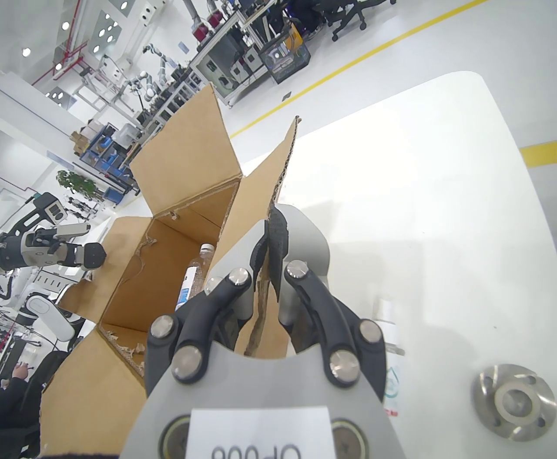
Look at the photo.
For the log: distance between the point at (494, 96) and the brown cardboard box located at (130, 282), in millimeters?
roughly 1560 millimeters

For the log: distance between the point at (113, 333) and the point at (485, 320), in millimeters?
roughly 466 millimeters

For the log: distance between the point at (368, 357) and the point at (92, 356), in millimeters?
roughly 362 millimeters

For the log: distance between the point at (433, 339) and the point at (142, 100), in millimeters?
roughly 6376 millimeters

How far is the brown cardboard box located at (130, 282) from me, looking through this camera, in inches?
roughly 14.3 inches

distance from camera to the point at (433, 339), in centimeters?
roughly 19.2 centimeters

